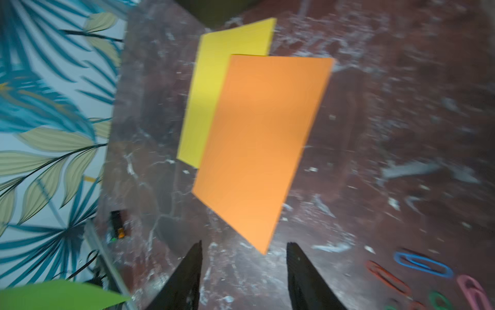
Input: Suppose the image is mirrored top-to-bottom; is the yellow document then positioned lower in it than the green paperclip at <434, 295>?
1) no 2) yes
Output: 2
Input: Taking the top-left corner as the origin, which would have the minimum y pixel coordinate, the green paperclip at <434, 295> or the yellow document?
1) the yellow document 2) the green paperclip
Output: 1
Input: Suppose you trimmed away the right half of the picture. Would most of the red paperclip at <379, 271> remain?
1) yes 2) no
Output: 2
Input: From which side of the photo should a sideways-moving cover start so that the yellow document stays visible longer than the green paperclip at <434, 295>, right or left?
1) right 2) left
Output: 1
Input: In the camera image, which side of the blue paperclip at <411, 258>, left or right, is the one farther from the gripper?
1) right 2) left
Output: 1
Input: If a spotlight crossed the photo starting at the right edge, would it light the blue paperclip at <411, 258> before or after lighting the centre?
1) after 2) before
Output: 2
